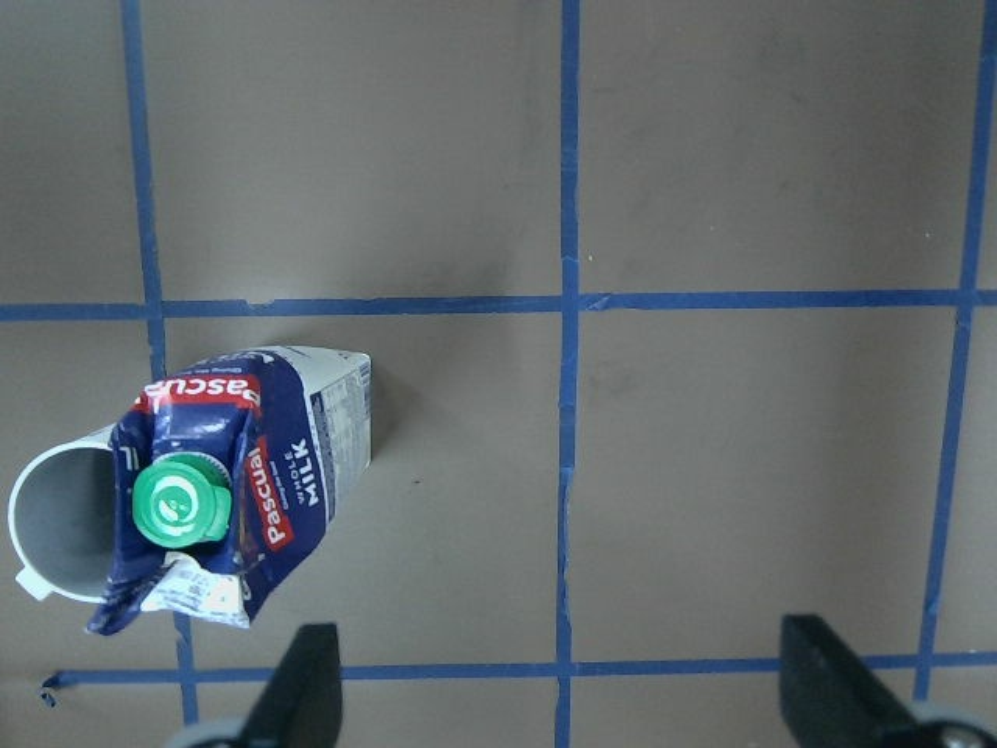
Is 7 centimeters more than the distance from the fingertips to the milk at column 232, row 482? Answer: nope
